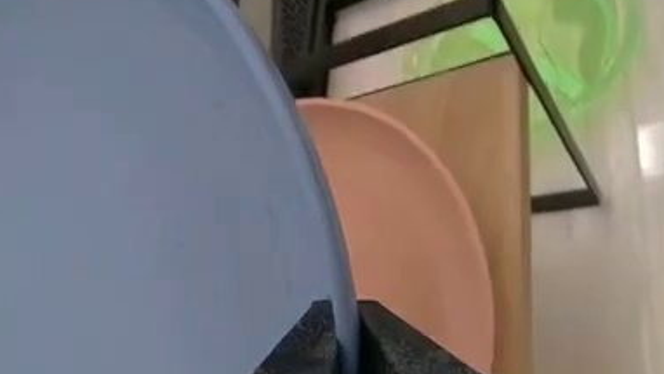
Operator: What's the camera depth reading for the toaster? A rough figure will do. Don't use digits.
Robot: not found
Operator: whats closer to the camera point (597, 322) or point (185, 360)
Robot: point (185, 360)
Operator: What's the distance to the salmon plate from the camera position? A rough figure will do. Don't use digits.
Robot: seven inches
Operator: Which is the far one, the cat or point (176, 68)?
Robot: not in frame
